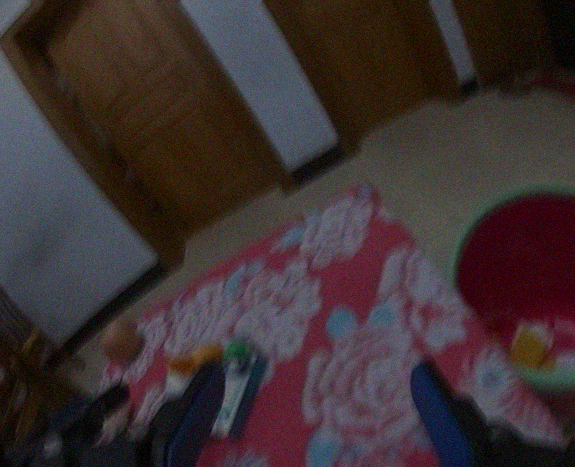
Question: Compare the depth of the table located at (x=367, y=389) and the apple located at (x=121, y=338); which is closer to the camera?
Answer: The table.

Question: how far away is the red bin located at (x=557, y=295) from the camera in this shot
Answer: 0.35 m.

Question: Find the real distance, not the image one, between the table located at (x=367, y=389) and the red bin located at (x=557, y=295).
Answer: approx 0.36 m

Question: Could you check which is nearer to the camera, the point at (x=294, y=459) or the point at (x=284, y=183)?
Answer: That would be the point at (x=294, y=459).

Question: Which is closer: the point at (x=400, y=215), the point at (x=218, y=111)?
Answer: Pretty sure it's the point at (x=400, y=215).

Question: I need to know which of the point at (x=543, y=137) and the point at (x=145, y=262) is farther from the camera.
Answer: the point at (x=145, y=262)

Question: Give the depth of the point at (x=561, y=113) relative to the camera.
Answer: About 1.25 m from the camera.

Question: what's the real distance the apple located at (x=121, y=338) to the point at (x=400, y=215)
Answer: 1.14 m

